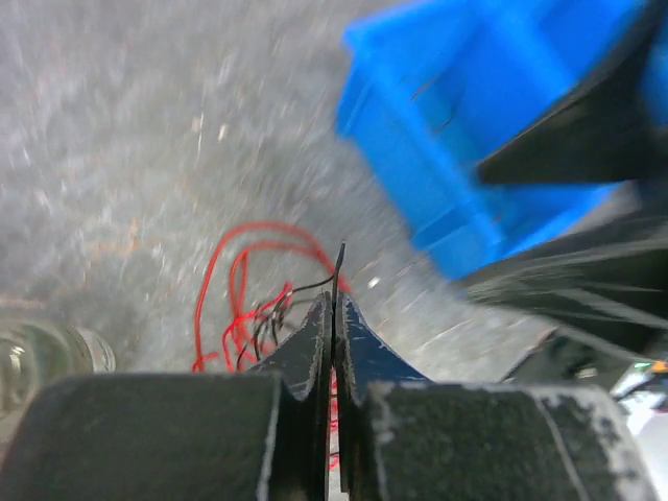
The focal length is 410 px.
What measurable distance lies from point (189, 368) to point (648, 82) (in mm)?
348

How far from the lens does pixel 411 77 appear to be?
17.01 inches

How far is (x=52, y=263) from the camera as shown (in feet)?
1.079

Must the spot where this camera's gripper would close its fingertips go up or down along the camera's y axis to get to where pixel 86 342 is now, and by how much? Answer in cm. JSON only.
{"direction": "down", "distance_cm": 3.7}

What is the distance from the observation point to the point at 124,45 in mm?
389

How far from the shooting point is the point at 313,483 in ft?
0.216

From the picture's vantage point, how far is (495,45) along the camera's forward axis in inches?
14.63

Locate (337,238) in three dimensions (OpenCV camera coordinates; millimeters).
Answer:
(-3, -12, 391)

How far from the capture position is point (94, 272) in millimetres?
334

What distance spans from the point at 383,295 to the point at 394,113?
0.539 feet

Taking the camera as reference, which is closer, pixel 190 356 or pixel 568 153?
pixel 568 153

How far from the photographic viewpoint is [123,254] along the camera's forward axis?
343mm

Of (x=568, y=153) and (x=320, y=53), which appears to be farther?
(x=320, y=53)

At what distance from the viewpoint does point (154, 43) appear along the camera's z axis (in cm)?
39.7

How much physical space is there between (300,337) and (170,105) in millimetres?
358

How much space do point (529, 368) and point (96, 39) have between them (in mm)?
527

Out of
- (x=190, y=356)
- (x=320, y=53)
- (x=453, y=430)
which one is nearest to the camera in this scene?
(x=453, y=430)

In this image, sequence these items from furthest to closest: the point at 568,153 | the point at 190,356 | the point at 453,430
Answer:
1. the point at 190,356
2. the point at 568,153
3. the point at 453,430

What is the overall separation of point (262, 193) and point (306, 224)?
1.99 inches

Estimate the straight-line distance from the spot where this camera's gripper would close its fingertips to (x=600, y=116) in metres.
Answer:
0.162

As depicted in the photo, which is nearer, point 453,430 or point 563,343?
point 453,430

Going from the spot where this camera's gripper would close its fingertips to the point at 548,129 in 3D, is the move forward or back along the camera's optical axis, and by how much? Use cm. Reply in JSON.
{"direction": "forward", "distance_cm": 6.0}

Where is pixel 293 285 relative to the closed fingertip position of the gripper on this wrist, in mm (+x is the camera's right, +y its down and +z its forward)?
(-40, 11, 221)

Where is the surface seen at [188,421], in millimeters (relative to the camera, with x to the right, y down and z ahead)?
(-12, 13, 31)

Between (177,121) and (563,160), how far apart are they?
12.85 inches

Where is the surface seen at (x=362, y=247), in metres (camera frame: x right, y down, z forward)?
(0.021, -0.004, 0.395)

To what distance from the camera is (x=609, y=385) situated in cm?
41.3
